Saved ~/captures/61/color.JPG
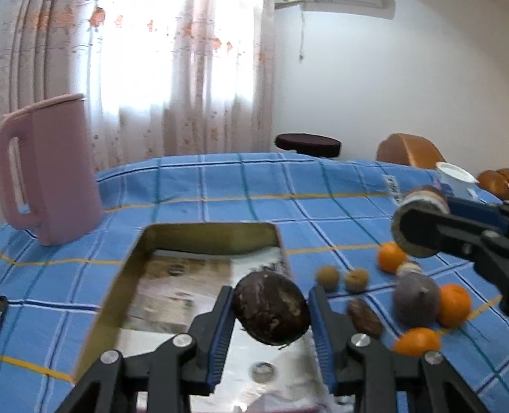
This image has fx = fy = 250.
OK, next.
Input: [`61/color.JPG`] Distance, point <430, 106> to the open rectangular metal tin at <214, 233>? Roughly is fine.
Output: 2.70 meters
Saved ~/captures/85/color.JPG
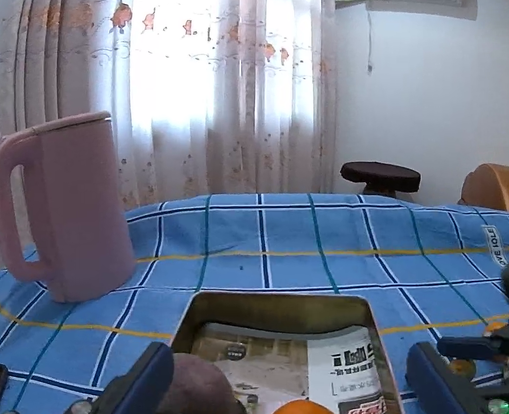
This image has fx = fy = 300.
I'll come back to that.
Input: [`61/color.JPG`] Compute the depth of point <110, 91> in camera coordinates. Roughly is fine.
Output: 0.90 meters
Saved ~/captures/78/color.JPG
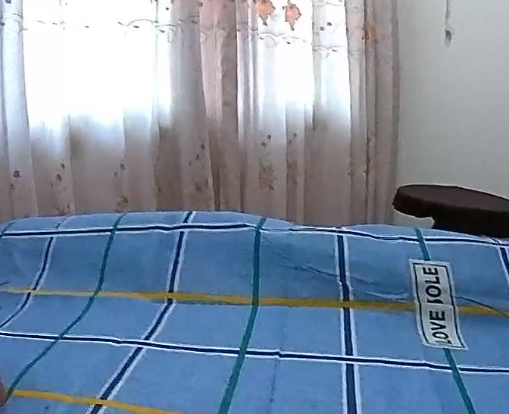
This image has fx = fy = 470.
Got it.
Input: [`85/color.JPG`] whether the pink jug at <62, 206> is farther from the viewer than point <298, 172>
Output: No
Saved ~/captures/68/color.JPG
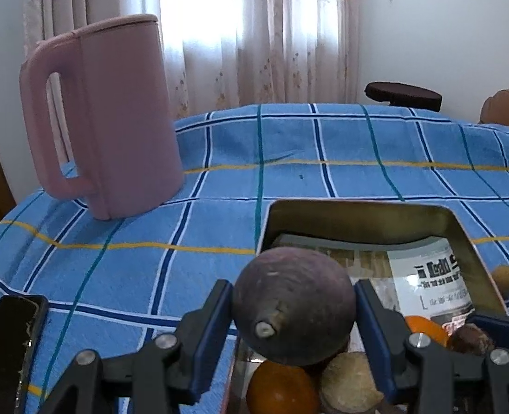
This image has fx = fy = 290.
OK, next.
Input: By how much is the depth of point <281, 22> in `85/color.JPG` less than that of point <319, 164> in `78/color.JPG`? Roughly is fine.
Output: 0.49 meters
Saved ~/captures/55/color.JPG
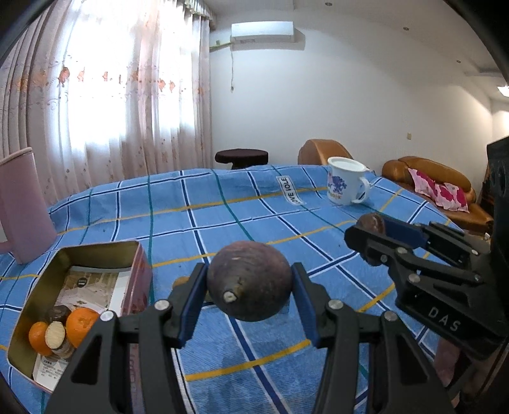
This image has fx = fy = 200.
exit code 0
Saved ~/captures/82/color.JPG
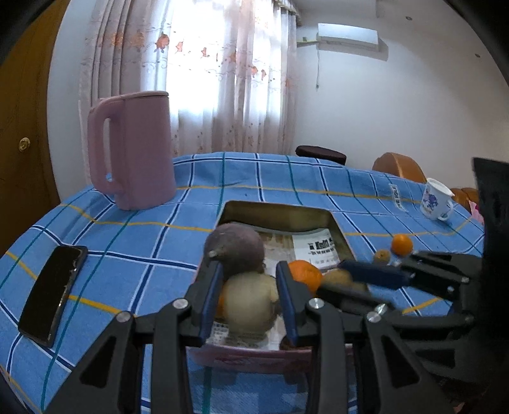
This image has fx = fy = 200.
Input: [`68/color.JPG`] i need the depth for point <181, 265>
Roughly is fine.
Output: 0.23 meters
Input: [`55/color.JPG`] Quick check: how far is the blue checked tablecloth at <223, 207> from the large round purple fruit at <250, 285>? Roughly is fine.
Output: 0.31 meters
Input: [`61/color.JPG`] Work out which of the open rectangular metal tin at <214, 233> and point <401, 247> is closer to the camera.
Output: Point <401, 247>
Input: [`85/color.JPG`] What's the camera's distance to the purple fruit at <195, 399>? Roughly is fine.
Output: 0.12 meters
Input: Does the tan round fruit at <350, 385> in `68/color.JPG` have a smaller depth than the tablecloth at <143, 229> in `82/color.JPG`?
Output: Yes
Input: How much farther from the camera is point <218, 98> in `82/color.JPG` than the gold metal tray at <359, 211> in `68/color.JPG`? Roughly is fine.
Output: 1.01 meters
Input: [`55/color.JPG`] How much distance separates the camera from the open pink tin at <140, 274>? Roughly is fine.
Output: 0.18 meters
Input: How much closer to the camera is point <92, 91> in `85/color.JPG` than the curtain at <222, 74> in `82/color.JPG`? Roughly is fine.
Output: 0.28 meters
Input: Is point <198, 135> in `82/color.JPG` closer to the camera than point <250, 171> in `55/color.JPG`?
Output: No
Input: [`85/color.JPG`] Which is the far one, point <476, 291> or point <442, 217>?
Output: Point <442, 217>
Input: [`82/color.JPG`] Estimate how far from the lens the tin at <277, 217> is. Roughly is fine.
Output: 0.27 meters
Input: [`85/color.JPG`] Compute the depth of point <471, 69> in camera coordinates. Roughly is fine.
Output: 1.80 meters
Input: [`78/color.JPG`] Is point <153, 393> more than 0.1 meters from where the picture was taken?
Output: Yes
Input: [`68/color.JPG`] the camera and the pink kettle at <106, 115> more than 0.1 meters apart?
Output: Yes
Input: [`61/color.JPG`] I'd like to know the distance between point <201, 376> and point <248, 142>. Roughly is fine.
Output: 2.24 meters
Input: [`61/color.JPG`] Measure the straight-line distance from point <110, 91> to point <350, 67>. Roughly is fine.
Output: 2.22 meters
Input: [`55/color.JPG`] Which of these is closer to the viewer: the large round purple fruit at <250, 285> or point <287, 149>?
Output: The large round purple fruit at <250, 285>
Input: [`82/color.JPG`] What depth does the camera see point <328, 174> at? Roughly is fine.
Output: 0.44 meters
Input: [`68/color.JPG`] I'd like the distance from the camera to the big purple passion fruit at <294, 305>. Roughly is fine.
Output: 0.09 meters
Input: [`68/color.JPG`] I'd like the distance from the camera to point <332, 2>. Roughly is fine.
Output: 1.63 meters
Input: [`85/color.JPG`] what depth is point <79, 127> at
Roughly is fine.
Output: 0.28 meters
